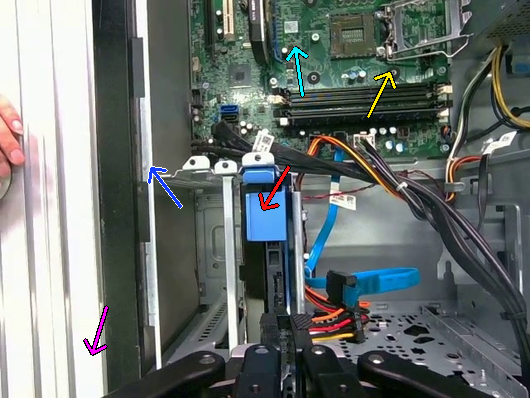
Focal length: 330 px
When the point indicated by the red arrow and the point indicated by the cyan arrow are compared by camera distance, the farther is the point indicated by the cyan arrow.
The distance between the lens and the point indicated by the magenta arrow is 35.4 cm.
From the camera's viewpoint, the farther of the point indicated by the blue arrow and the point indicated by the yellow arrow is the point indicated by the yellow arrow.
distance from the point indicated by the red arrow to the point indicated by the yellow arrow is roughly 21.5 cm
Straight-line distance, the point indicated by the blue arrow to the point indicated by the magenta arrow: 28.6 cm.
